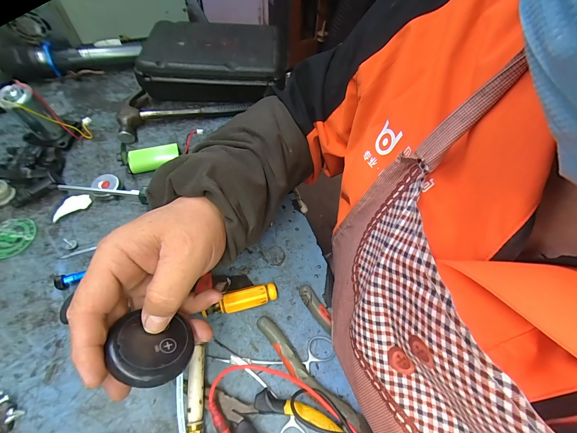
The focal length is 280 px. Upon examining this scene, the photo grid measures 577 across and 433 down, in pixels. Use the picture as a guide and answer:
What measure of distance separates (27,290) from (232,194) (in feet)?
0.84

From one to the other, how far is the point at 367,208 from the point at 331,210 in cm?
112.4

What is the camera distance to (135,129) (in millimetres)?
444

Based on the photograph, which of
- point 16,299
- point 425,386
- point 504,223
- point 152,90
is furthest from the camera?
point 152,90

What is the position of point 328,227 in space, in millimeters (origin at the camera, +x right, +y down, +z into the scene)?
(186, 49, 1313)

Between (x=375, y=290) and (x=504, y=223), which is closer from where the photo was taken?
(x=504, y=223)

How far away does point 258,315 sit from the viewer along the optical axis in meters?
0.31

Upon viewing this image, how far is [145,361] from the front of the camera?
0.611 ft

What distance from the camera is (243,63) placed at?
0.46 metres

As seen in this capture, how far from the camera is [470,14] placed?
0.579ft

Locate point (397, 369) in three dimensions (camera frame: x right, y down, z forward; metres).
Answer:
(0.068, 0.096, 0.178)

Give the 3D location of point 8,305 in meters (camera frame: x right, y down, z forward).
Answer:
(-0.293, 0.093, 0.297)

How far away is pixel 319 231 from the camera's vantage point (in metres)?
1.31

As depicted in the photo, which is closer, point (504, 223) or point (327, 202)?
point (504, 223)

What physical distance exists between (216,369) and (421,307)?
21.7cm

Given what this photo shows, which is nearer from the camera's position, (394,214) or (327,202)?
(394,214)

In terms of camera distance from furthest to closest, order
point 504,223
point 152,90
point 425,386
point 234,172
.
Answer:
point 152,90
point 234,172
point 425,386
point 504,223

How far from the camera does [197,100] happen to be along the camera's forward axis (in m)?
0.49

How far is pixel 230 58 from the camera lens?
1.520 feet

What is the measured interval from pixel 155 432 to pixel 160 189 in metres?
0.21

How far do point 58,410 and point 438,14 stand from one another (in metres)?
0.44

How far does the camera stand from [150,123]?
45.6 cm

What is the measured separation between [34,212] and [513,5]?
0.50 metres
